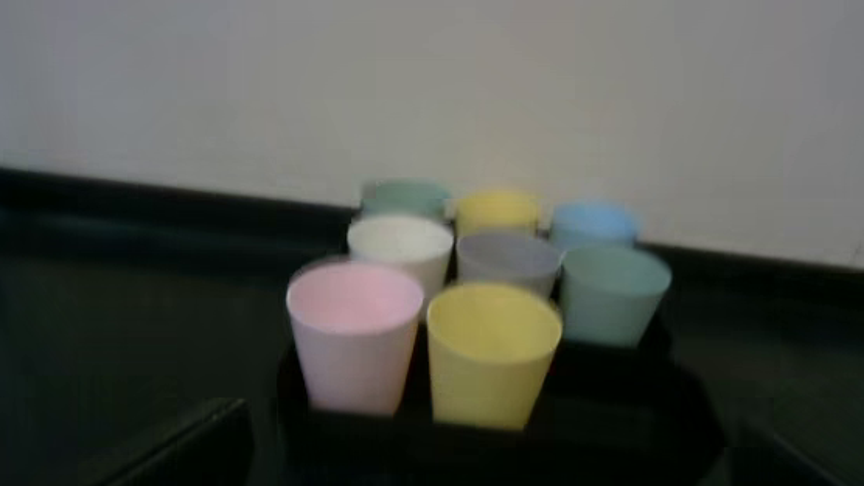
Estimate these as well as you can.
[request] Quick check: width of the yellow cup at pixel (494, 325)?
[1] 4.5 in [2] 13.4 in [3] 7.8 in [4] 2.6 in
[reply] [4]
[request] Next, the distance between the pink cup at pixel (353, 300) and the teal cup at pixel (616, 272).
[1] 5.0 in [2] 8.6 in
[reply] [2]
